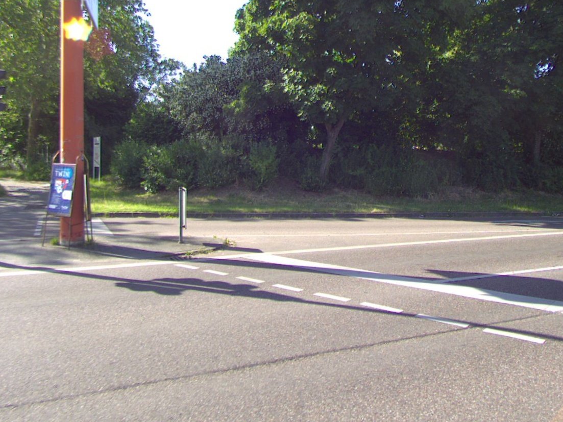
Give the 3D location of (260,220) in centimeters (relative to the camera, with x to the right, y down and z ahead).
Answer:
(-58, 25, 1427)

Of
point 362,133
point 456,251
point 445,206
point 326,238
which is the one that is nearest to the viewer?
point 456,251

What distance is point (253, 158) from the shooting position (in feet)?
61.2

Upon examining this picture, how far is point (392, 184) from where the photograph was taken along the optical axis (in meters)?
19.0

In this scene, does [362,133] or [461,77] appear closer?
[461,77]

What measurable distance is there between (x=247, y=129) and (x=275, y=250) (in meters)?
12.8

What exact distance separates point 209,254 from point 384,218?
7734 mm

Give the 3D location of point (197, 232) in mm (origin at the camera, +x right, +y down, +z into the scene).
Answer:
(-1911, 461, 11616)

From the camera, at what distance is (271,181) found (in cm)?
1880

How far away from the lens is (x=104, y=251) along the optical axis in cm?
911

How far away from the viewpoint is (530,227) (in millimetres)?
12306

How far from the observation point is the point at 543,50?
58.7 ft

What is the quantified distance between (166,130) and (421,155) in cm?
1206

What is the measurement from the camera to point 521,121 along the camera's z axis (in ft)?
68.1

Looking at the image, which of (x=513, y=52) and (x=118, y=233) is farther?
(x=513, y=52)

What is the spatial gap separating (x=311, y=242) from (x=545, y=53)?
46.9 feet

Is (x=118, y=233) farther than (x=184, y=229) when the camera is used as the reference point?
No

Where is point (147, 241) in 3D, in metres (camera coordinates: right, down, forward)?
(-2.65, 0.57, 10.05)

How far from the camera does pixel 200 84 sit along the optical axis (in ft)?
72.8

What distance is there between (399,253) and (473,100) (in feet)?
39.6

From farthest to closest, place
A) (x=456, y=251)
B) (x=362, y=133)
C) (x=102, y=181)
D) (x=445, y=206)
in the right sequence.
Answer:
(x=102, y=181) → (x=362, y=133) → (x=445, y=206) → (x=456, y=251)

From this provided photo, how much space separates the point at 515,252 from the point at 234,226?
6500 millimetres

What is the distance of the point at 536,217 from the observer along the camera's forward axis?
15.7 m
